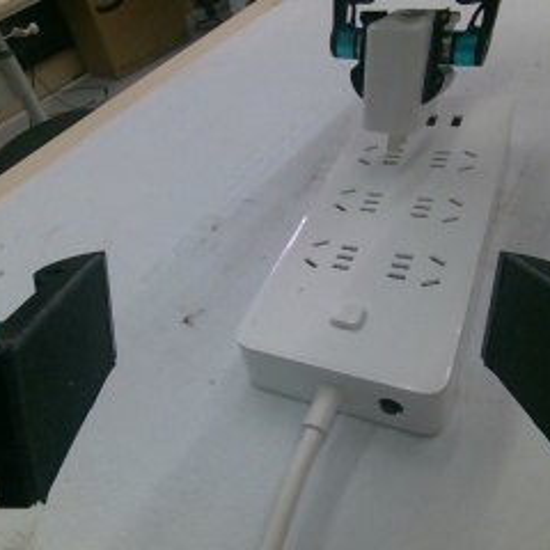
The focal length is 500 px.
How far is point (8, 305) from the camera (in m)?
0.31
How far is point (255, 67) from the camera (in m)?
0.49
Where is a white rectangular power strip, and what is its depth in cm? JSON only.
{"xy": [354, 319], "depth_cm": 20.0}
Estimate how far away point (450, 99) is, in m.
0.31
